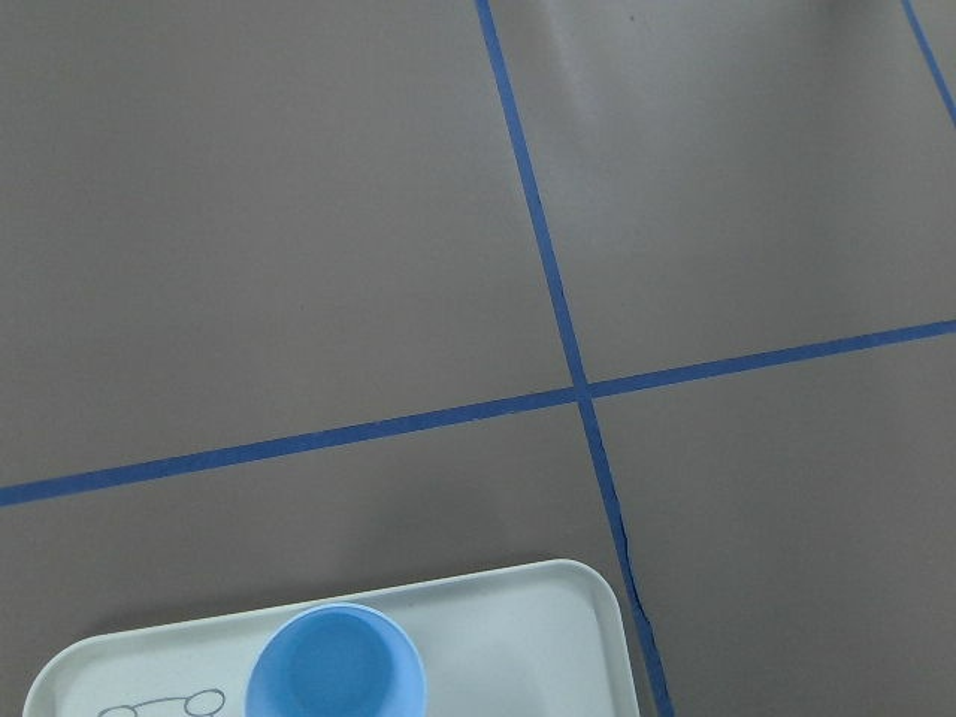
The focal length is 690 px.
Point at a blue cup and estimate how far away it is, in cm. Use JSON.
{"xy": [339, 660], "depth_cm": 36.9}
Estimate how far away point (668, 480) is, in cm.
44.2
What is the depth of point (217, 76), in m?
0.46
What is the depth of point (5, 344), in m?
0.38
